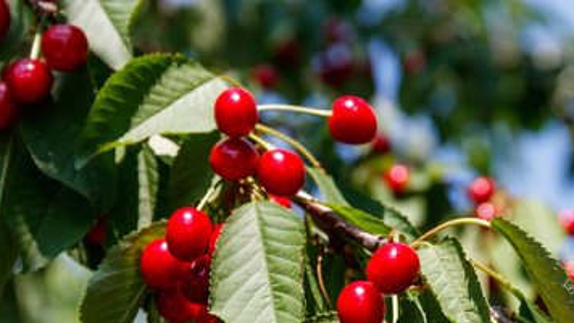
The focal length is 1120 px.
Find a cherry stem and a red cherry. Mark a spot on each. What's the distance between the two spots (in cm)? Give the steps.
Cherry stem: pixel (450, 225), depth ≈ 42.9 cm
Red cherry: pixel (360, 309), depth ≈ 39.8 cm
Difference across the image ≈ 4.7 cm
Depth difference = 42.9 - 39.8 = 3.1 cm
Distance = √(difference across the image² + depth difference²) = √(4.7² + 3.1²) = 5.6 cm
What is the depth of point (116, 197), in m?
0.472
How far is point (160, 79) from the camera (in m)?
0.453
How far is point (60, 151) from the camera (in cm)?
45.8
